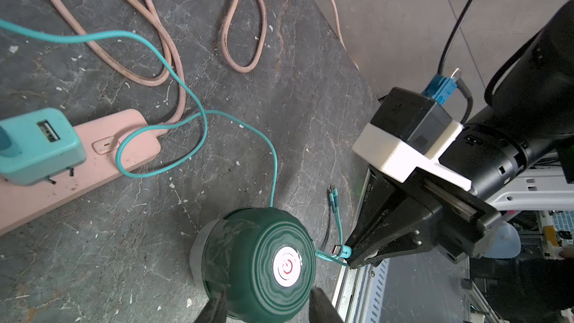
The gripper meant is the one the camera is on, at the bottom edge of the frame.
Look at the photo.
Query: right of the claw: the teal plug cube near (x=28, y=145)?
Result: no
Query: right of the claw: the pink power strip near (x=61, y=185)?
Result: no
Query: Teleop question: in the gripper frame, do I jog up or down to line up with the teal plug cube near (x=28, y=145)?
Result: up
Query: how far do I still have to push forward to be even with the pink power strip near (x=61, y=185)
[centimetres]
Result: 7.7
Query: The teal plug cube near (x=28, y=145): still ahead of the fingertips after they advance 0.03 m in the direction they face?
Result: yes
